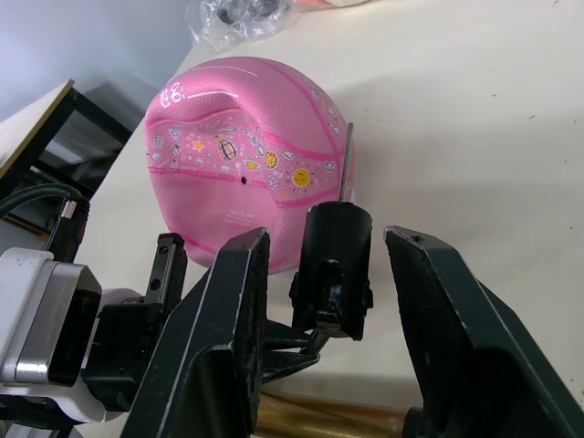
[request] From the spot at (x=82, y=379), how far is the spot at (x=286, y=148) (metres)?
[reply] 0.154 metres
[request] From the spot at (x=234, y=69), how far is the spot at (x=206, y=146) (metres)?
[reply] 0.072 metres
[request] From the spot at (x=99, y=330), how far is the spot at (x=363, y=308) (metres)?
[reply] 0.131 metres
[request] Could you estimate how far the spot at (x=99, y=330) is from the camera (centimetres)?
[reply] 16.3 centimetres
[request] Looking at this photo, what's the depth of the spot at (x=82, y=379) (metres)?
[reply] 0.153 metres
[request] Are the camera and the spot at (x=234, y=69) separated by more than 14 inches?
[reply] Nope
